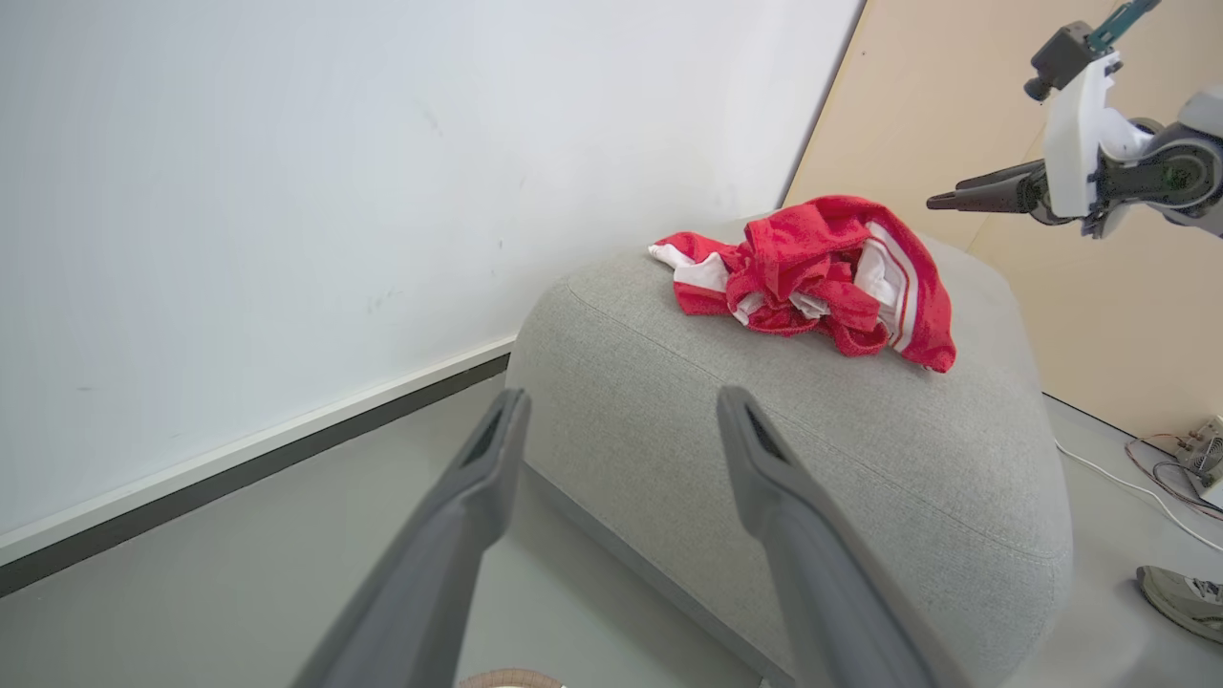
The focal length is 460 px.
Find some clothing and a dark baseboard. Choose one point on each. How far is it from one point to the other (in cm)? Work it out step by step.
Clothing: at (829, 273), depth ≈ 40.6 cm
Dark baseboard: at (180, 503), depth ≈ 50.9 cm
Offset across the image ≈ 72.8 cm
Depth offset = 50.9 − 40.6 = 10.3 cm
Straight-line distance = √(offset across the image² + depth offset²) = √(72.8² + 10.3²) = 73.5 cm
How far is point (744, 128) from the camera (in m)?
1.144
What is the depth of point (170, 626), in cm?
42.7
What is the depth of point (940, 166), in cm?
131.7
